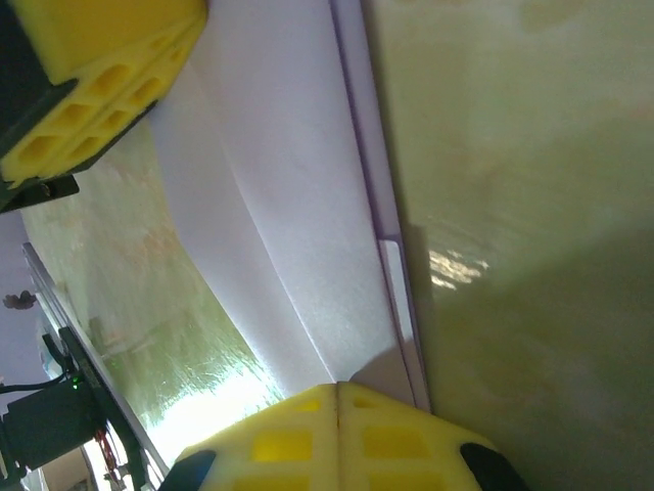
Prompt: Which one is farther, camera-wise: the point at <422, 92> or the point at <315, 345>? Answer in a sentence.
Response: Comparing the point at <315, 345> and the point at <422, 92>, the more distant object is the point at <315, 345>.

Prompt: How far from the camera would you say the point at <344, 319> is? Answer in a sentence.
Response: From the lens, the point at <344, 319> is about 8.7 cm away.

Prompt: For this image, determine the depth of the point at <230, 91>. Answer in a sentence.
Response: The point at <230, 91> appears at a camera distance of 9.5 cm.

